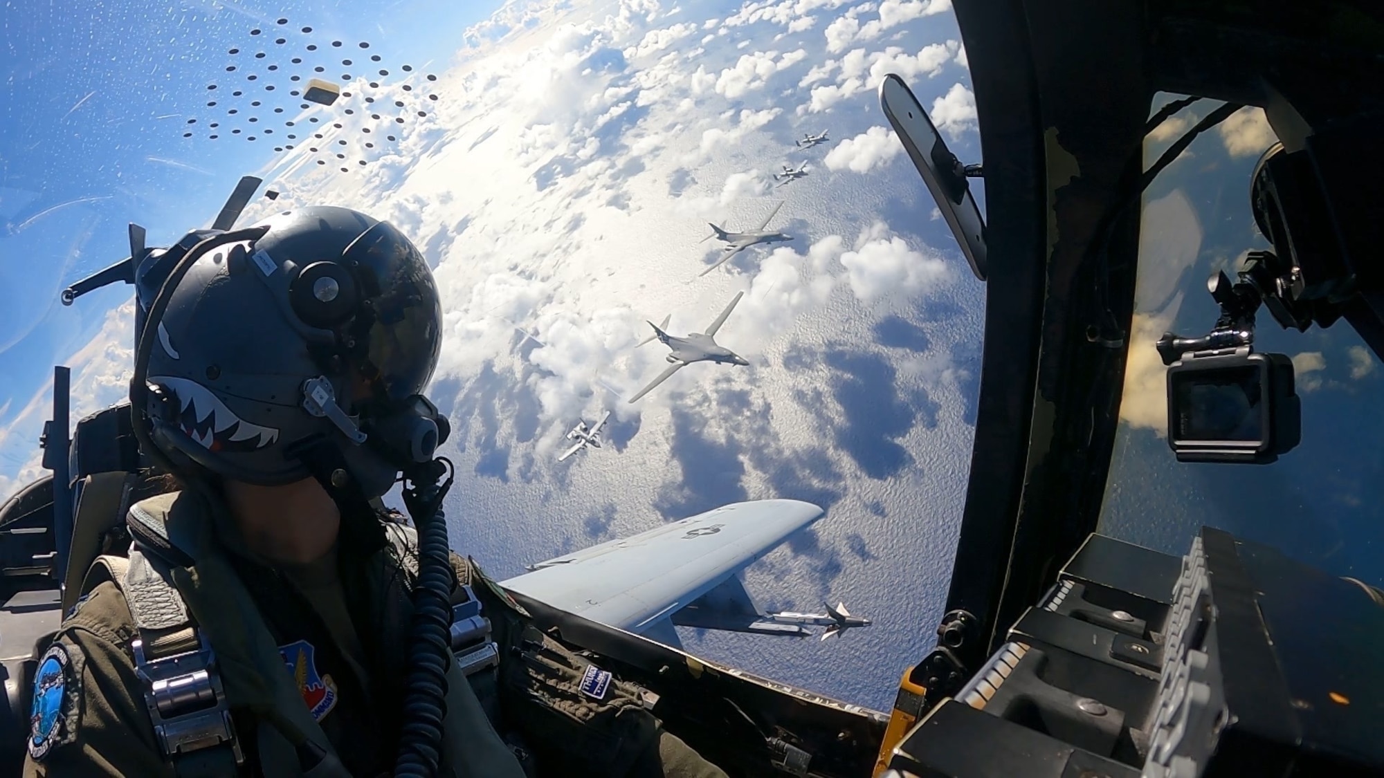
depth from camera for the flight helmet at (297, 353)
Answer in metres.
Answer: Roughly 0.867 m.
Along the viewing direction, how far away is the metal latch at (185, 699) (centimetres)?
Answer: Somewhere near 72.2 cm.
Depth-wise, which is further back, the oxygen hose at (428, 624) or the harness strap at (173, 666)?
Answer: The oxygen hose.
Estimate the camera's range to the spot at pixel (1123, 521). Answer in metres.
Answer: I'd estimate 1.015 m.
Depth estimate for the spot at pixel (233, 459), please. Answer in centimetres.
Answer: That's 84.7 cm.
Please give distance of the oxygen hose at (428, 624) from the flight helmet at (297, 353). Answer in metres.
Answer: Approximately 0.294 m.
